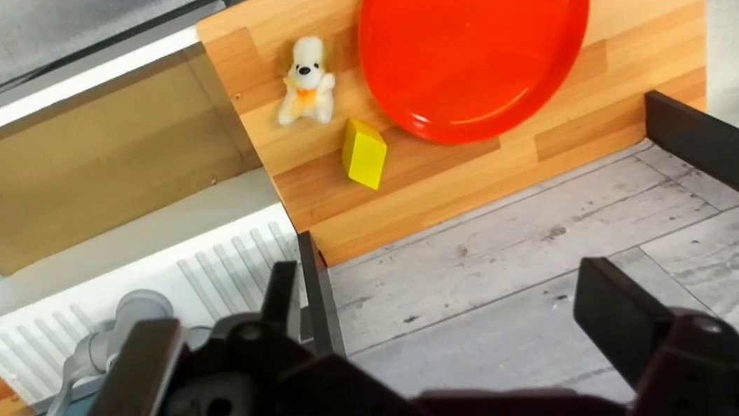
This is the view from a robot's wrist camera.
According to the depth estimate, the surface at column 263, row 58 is 40.4 centimeters from the camera.
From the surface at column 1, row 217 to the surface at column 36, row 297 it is 9.8 centimeters.
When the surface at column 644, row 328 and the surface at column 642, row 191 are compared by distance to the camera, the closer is the surface at column 644, row 328.
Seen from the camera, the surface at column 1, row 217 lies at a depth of 52.6 centimeters.
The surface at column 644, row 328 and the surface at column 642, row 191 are 34.5 centimeters apart.
